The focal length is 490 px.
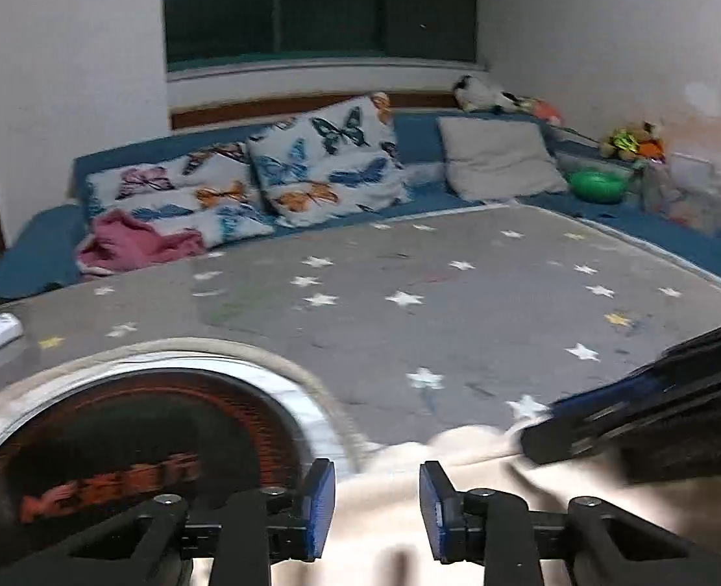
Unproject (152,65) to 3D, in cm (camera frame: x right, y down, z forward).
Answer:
(-82.6, -93.4, 165.2)

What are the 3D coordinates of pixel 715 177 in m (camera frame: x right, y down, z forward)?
(1.513, -0.557, 1.629)

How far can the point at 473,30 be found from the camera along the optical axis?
2907 mm

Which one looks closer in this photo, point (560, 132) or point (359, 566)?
point (359, 566)

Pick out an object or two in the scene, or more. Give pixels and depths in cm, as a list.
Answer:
- cream garment (407, 520): 18.7 cm
- star-patterned table (439, 299): 41.4 cm
- round hotplate (127, 449): 25.6 cm

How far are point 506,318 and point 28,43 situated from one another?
1.99 meters

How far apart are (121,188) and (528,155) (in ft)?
5.92

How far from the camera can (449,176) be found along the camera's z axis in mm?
2140

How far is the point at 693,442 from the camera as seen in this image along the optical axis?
108mm

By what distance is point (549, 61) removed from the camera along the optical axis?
8.039 ft

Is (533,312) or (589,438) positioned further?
(533,312)

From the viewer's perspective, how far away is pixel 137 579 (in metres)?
0.06

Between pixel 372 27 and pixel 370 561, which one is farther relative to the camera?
pixel 372 27

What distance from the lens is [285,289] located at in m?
0.44

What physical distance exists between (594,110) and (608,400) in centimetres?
262.4

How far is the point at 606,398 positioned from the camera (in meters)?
0.17

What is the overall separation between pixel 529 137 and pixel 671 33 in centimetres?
95.2

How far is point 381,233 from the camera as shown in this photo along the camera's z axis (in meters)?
0.58
